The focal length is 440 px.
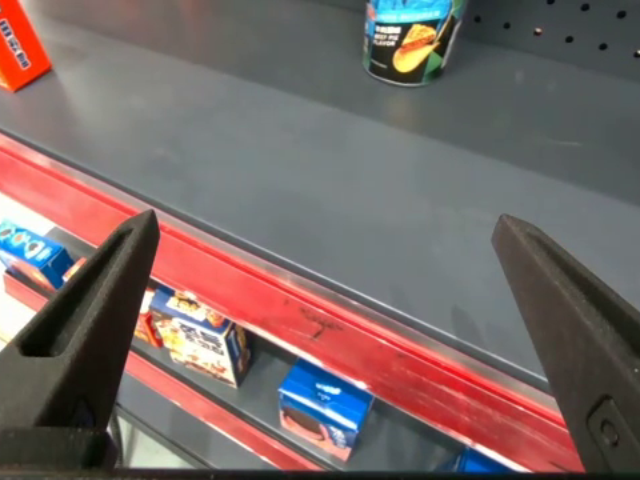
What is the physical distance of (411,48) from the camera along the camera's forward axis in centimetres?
31.7

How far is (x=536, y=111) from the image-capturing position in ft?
1.09

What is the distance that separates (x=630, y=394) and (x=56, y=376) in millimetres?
95

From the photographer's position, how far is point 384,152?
0.29m

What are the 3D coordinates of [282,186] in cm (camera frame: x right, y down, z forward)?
(-2.2, -3.2, 26.2)

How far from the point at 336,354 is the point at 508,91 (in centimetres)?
24.8

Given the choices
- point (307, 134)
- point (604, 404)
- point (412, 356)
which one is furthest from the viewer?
point (307, 134)

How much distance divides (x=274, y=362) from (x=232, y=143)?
346 millimetres

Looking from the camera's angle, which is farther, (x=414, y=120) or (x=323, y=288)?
(x=414, y=120)

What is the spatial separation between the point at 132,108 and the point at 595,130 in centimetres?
32.6

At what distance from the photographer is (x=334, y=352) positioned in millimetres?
231

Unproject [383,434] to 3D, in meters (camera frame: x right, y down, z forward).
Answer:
(0.076, 0.233, 0.530)

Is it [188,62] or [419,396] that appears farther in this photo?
[188,62]

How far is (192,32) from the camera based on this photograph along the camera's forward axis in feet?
1.18

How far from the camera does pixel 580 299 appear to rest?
95mm

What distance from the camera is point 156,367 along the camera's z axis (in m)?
0.58

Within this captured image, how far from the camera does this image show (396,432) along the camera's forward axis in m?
0.53

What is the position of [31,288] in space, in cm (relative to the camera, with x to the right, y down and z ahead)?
(-38.6, 6.6, 57.3)

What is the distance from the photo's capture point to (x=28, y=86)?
12.43 inches

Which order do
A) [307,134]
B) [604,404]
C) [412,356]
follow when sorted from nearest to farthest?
[604,404] < [412,356] < [307,134]

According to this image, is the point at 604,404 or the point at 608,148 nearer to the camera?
the point at 604,404

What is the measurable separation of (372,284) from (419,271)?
0.091 feet

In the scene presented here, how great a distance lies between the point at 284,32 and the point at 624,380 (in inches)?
14.14
